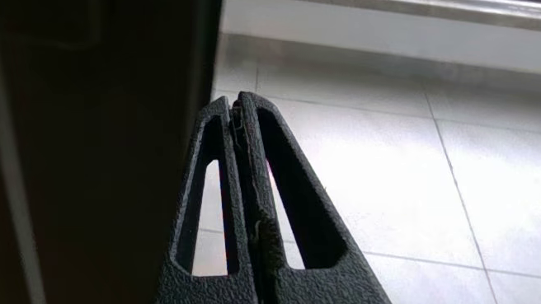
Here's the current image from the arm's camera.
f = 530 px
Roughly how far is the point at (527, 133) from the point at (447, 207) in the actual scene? ~0.50 meters
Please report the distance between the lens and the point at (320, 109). ~1.78 meters
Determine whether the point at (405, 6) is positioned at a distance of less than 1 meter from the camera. No
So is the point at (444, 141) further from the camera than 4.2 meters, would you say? No
